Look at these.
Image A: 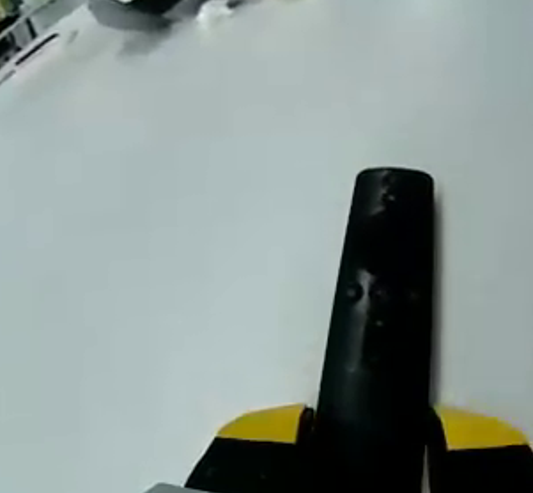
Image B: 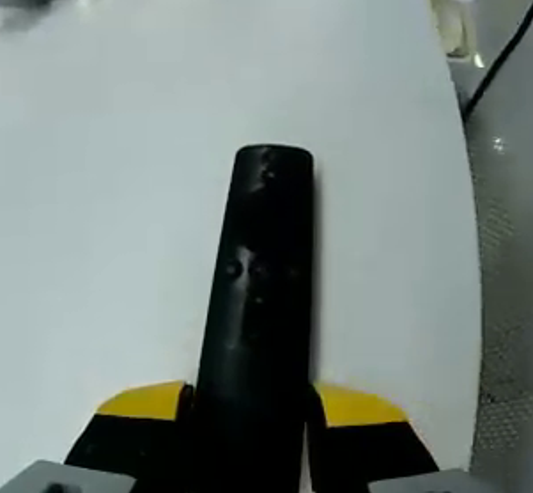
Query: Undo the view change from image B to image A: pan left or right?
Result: Right.
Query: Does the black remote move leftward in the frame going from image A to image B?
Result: Yes.
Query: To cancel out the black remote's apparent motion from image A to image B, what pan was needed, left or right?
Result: Left.
